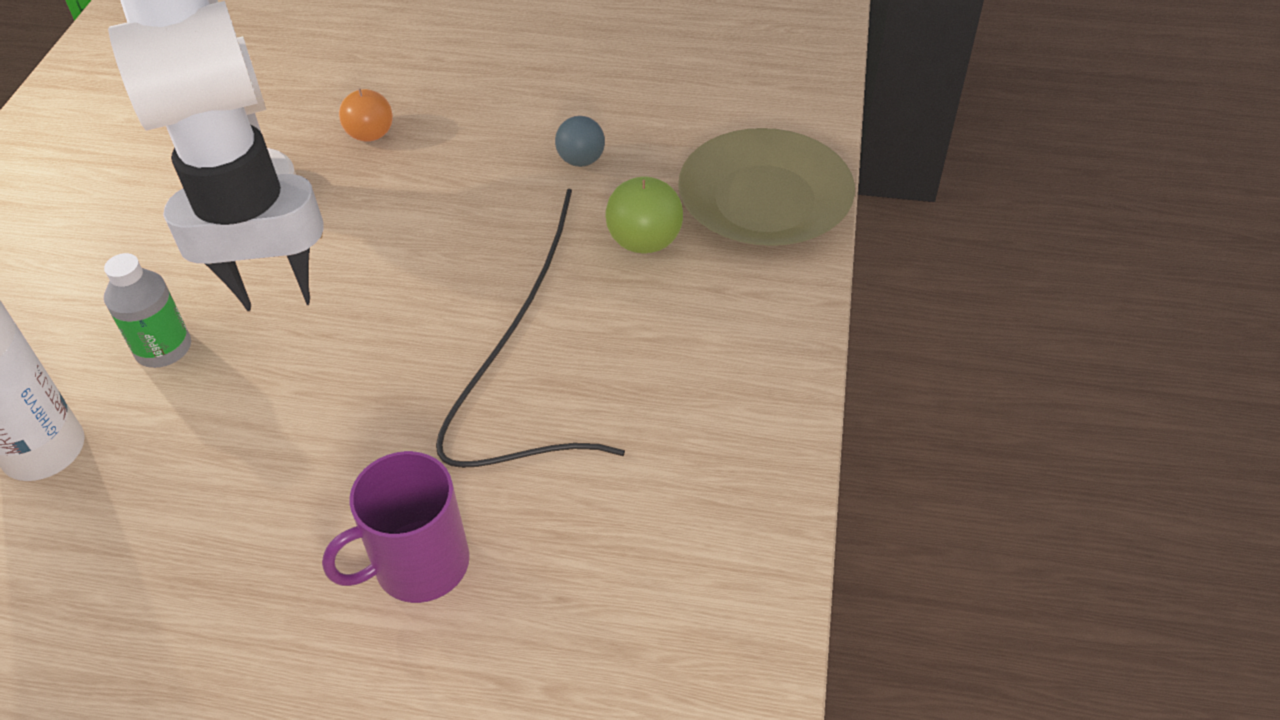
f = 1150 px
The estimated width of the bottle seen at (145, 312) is 5.6 centimeters.
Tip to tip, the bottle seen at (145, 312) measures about 12.1 centimeters.
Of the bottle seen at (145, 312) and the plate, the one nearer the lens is the bottle.
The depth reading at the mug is 98.5 centimeters.
